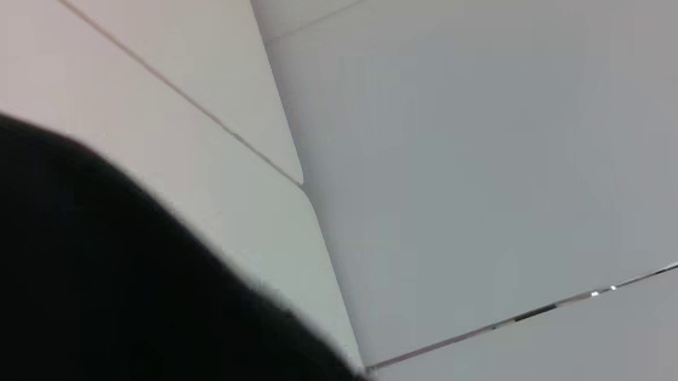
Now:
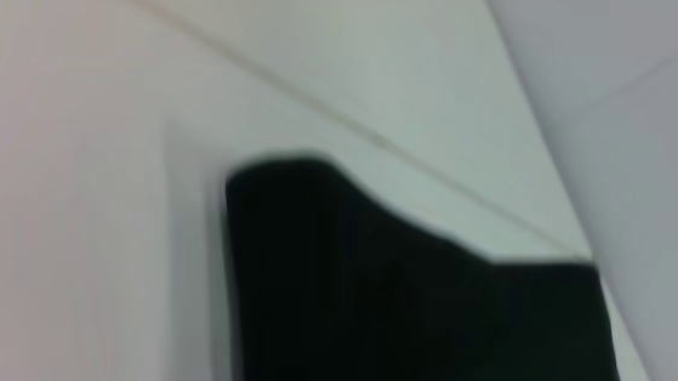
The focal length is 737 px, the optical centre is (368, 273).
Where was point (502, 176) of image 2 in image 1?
[185, 42]
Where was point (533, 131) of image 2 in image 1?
[247, 18]
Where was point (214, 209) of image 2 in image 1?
out of view
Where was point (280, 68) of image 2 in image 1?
out of view
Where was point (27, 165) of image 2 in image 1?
out of view
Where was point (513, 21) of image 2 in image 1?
out of view
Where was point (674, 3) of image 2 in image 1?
out of view
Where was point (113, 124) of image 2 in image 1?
out of view
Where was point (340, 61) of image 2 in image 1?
out of view
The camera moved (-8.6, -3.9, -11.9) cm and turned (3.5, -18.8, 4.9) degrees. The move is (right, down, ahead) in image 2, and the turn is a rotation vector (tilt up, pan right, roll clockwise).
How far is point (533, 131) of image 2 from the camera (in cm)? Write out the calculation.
Match in image 1: (247, 18)
Lens distortion: small
Without the rotation = (247, 18) rotated by (-3.5, 18.8, -4.9) degrees = (472, 69)
Shift in y = 69 - 131 = -62 px
Pixels from centre = 69 - 273 = -204 px
Depth = (focal length * move down - pixels from centre * move ahead) / shift = (737 * (-3.9) - (-204) * (-11.9)) / (-62) = (-2874.3 - 2427.6) / (-62) = -5301.9 / (-62) = 85.5 cm
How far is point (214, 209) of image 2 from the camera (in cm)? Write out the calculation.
Match in image 1: out of view, so can't triangulate
Depth ~ 30.1 cm
